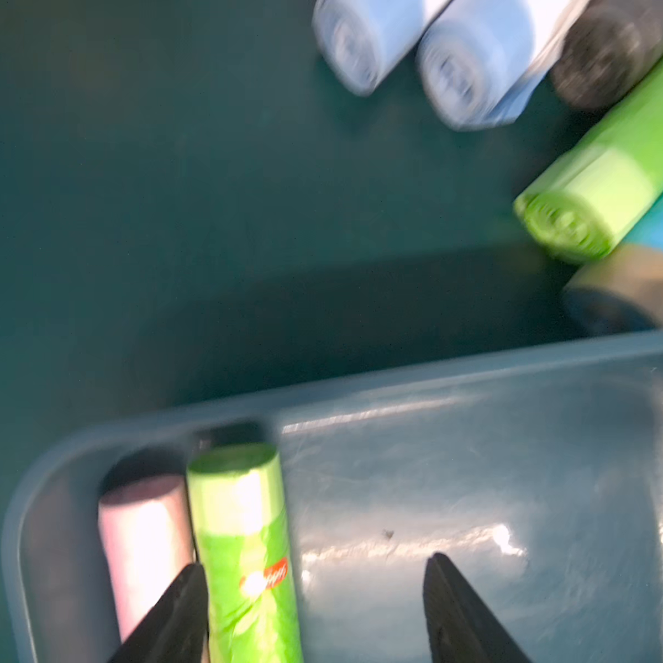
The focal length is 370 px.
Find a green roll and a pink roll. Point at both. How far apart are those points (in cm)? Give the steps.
Green roll: pixel (601, 185), depth ≈ 17.2 cm
Pink roll: pixel (145, 519), depth ≈ 18.0 cm
Gap across the image ≈ 26.1 cm
Depth gap = 18.0 - 17.2 = 0.8 cm
Straight-line distance = √(gap across the image² + depth gap²) = √(26.1² + 0.8²) = 26.1 cm
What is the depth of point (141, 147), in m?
0.204
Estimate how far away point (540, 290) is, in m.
0.213
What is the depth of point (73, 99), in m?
0.201
